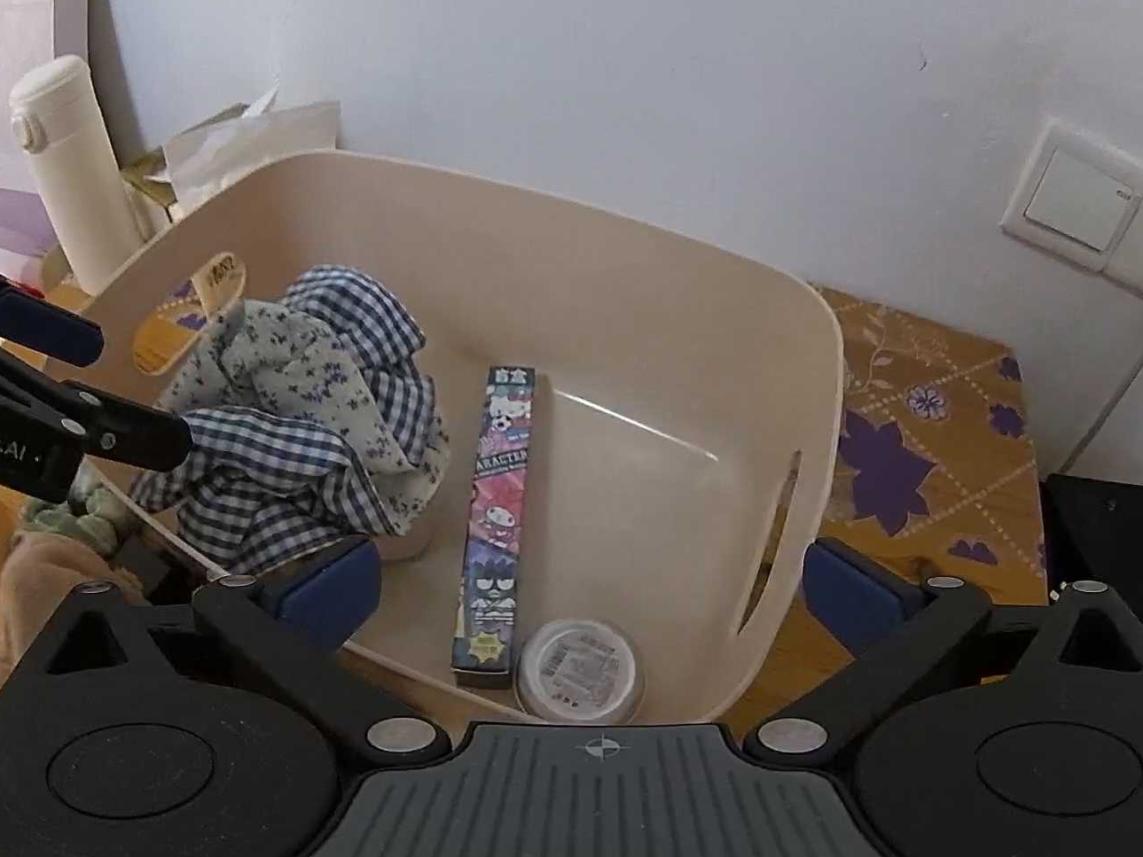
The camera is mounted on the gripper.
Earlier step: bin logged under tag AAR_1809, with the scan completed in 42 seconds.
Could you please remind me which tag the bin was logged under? AAR_1809
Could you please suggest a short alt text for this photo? Gripper above a bin of assorted items
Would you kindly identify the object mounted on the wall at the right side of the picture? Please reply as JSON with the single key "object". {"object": "light switch"}
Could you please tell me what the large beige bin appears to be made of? Smooth plastic
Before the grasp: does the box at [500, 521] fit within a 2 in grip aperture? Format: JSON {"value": true}
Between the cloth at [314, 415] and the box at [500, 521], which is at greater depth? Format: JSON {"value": "box"}
